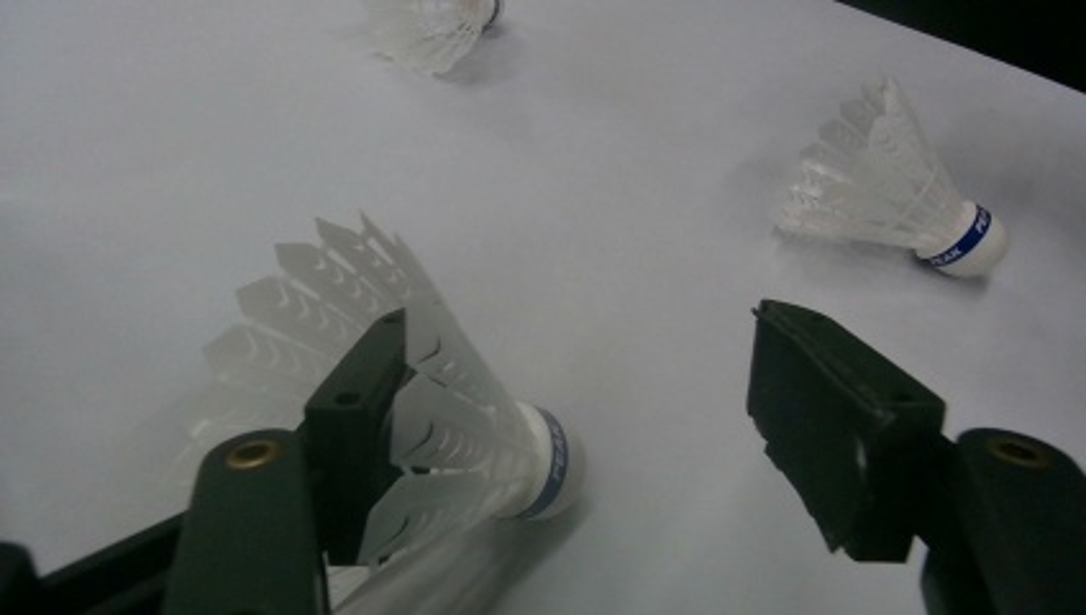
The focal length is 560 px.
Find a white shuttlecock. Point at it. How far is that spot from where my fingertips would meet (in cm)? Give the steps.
Where the fingertips would meet: pixel (590, 344), depth ≈ 11.4 cm
White shuttlecock: pixel (423, 32), depth ≈ 29.8 cm
Ahead = object depth − fingertip depth = 29.8 − 11.4 = 18.4 cm
Right of the fingertips ≈ -7.4 cm
Down from the fingertips ≈ -15.6 cm
Total distance = √(ahead² + right² + down²) = √(18.4² + (-7.4)² + (-15.6)²) = 25.2 cm
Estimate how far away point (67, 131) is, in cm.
21.2
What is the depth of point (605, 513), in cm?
14.0
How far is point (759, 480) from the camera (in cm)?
15.0
